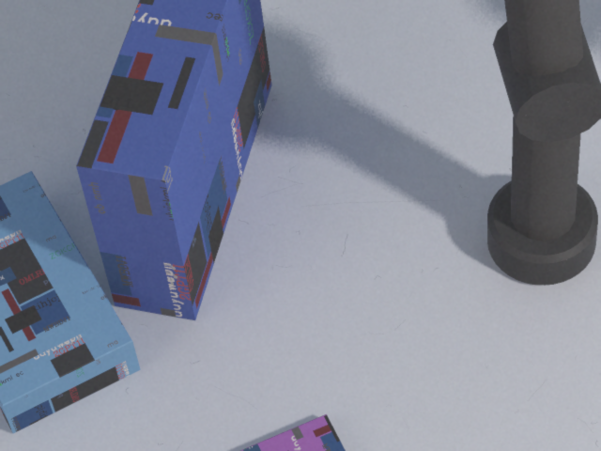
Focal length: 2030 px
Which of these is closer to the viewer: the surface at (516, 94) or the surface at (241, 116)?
surface at (516, 94)
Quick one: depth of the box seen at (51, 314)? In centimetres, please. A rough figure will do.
136
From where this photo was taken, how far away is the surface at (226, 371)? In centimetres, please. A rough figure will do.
137
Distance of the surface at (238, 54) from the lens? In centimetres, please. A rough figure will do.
139
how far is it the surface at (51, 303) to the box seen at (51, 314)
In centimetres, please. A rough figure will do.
1
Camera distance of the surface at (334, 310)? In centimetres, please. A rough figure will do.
139
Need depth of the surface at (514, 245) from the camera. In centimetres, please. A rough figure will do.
137
